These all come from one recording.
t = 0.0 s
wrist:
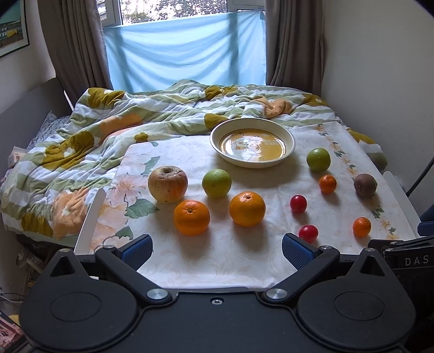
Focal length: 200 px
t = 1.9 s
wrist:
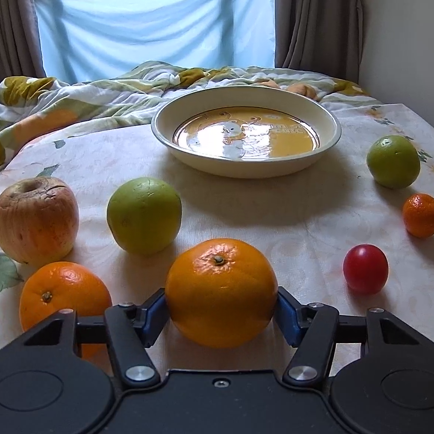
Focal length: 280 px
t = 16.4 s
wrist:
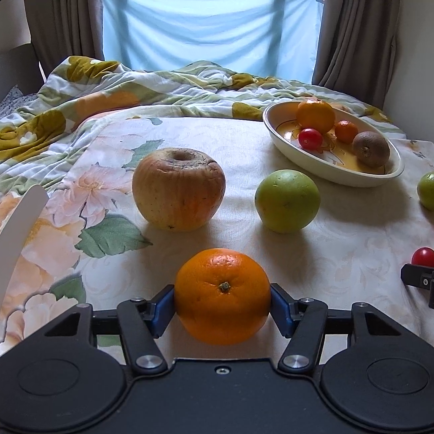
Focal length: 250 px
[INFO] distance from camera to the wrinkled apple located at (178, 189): 15.7 centimeters
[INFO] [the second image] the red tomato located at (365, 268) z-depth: 14.8 centimeters
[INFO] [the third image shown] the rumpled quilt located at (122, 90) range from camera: 70.8 centimeters
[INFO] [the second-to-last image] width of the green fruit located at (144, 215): 4.8 centimeters
